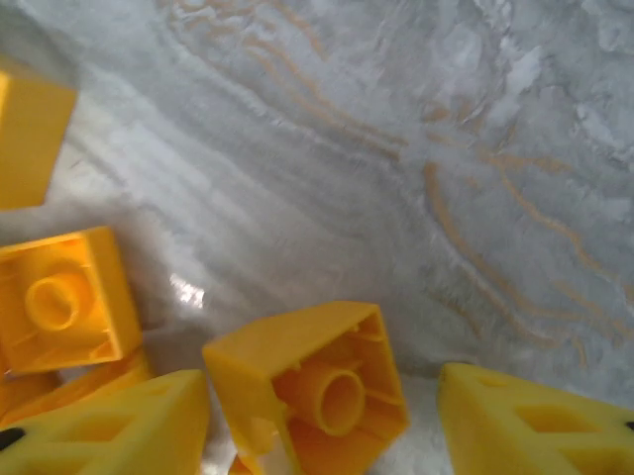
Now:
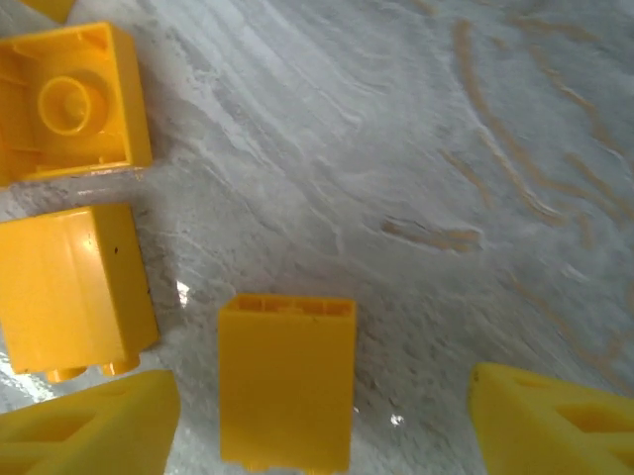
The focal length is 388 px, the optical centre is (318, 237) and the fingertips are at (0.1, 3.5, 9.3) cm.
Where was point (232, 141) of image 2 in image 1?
[220, 297]
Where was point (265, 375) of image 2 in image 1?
out of view
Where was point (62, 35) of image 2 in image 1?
[43, 245]
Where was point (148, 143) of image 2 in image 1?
[135, 318]
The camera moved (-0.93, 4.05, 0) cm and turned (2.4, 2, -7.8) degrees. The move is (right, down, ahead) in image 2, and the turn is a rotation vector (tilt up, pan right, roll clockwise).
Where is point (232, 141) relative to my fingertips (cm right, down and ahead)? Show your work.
In image 1: (220, 297)
Lens distortion: small
With the camera's turn undone = (220, 297) rotated by (-2.4, -2, 7.8) degrees = (196, 299)
Shift in y = 299 - 141 = 158 px
Pixels from centre = 299 - 237 = 62 px
Depth = (focal length * move down - pixels from centre * move ahead) / shift = (388 * 4.05 - 62 * 0) / 158 = (1571.4 - 0) / 158 = 1571.4 / 158 = 9.9 cm
Right of the camera = (x - centre x) * depth / focal length = (232 - 318) * 9.9 / 388 = -2.2 cm
Down from the camera = (y - centre y) * depth / focal length = (141 - 237) * 9.9 / 388 = -2.4 cm
From the fingertips = (right, down, depth) - fingertips = (-2.2, -2.4, 9.9) - (0.1, 3.5, 9.3) = (-2.3, -5.9, 0.6) cm
Between the fingers? no
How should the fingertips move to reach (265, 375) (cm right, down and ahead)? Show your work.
In image 1: out of view, so can't triangulate
Depth: about 8.9 cm
Right of the camera = (x - centre x) * depth / focal length = (265 - 318) * 8.9 / 388 = -1.2 cm
Down from the camera = (y - centre y) * depth / focal length = (375 - 237) * 8.9 / 388 = 3.2 cm
From the fingertips = (right, down, depth) - fingertips = (-1.2, 3.2, 8.9) - (0.1, 3.5, 9.3) = (-1.3, -0.3, -0.4) cm
Between the fingers? yes
